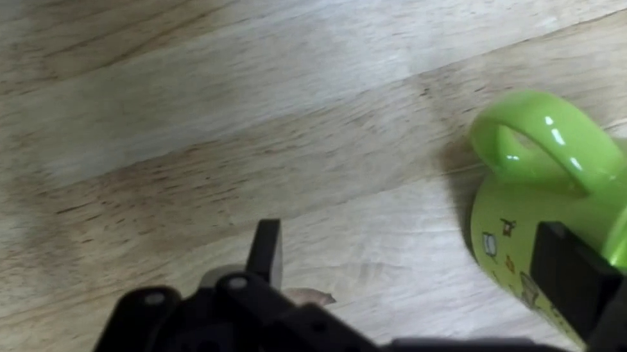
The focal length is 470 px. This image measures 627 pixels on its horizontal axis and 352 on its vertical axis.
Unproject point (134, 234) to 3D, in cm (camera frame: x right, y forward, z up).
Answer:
(-9.5, 25.2, -3.1)

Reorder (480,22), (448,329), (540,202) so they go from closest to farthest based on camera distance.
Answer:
1. (540,202)
2. (480,22)
3. (448,329)

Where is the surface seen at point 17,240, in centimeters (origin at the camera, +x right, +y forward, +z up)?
(-15.8, 25.4, -3.4)

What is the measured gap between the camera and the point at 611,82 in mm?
231

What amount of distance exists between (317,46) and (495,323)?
173 mm

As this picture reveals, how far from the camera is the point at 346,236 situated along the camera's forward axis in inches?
9.73

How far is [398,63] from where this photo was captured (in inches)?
9.22

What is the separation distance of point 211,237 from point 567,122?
0.575ft

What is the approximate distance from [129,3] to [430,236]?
0.631 ft

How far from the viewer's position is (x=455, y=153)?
0.24 m

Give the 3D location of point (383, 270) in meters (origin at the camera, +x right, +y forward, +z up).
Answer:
(0.037, 0.249, -0.050)

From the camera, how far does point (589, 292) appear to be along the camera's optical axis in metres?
0.13

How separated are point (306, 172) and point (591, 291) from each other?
0.14 m

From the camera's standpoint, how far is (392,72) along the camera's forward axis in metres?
0.23

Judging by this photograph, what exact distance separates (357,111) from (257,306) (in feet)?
0.49

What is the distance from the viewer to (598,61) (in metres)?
0.23

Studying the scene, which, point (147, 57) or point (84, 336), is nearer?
point (147, 57)

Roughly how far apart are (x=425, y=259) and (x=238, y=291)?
15.6 cm

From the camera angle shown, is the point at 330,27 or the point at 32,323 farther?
the point at 32,323

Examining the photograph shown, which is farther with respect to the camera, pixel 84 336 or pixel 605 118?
pixel 84 336

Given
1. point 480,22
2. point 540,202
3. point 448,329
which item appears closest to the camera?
point 540,202

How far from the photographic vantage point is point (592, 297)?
0.12m

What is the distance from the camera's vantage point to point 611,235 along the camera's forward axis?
13.9cm
